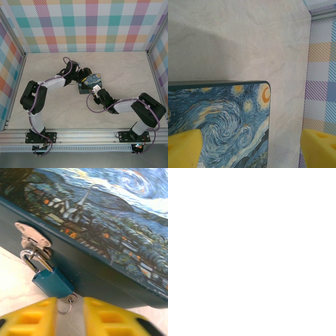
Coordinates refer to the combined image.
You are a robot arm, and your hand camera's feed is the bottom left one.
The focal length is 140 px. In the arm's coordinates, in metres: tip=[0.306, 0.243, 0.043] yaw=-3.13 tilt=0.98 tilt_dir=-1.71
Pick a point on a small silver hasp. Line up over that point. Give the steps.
Small silver hasp: at (33, 234)
Spot straight below the gripper: (62, 309)
Gap right in the picture ≈ -0.028 m
Gap up in the picture ≈ 0.029 m
Picture right, in the arm's axes = (cos(yaw), sin(yaw)) = (cos(-3.13), sin(-3.13)) = (-1.000, -0.012)
Picture up, in the arm's axes = (-sin(yaw), cos(yaw)) = (0.012, -1.000)
Move = gap right × picture right + gap up × picture up = -0.028 × (-1.000, -0.012) + 0.029 × (0.012, -1.000) = (0.028, -0.029) m
New position = tip + move = (0.306, 0.243) + (0.028, -0.029) = (0.334, 0.214) m
Length of the move = √(0.028² + (-0.029)²) = 0.040 m
Already lined up (within 0.02 m)? 0.040 ≥ 0.02, so no
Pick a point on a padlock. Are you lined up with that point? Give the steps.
Padlock: at (52, 281)
Spot straight below the gripper: (62, 309)
Gap right in the picture ≈ -0.013 m
Gap up in the picture ≈ 0.015 m
Picture right, in the arm's axes = (cos(yaw), sin(yaw)) = (cos(-3.13), sin(-3.13)) = (-1.000, -0.012)
Picture up, in the arm's axes = (-sin(yaw), cos(yaw)) = (0.012, -1.000)
Move = gap right × picture right + gap up × picture up = -0.013 × (-1.000, -0.012) + 0.015 × (0.012, -1.000) = (0.013, -0.015) m
New position = tip + move = (0.306, 0.243) + (0.013, -0.015) = (0.319, 0.228) m
Length of the move = √(0.013² + (-0.015)²) = 0.01985 m
Lined up (within 0.02 m)? 0.01985 < 0.02, so yes
